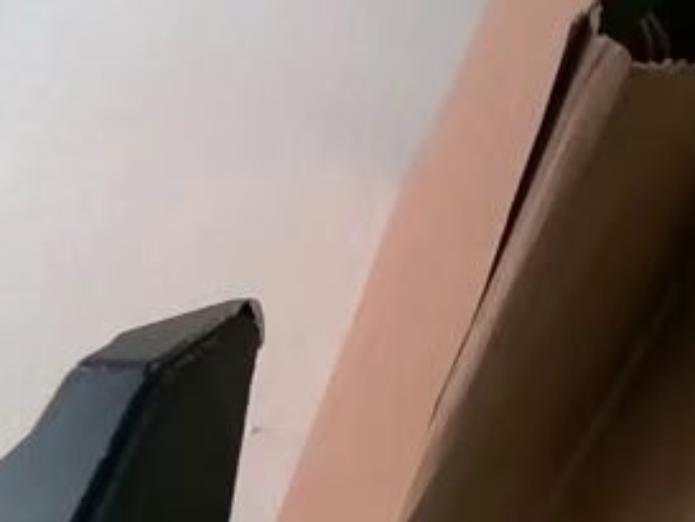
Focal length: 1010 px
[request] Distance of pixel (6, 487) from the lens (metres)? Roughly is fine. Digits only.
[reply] 0.07
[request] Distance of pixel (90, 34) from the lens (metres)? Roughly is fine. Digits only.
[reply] 0.35
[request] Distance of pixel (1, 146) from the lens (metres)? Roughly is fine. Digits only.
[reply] 0.29
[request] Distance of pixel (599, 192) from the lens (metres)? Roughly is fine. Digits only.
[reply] 0.09
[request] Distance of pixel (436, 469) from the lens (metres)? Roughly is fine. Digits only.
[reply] 0.12
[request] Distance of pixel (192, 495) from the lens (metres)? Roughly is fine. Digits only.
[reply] 0.09
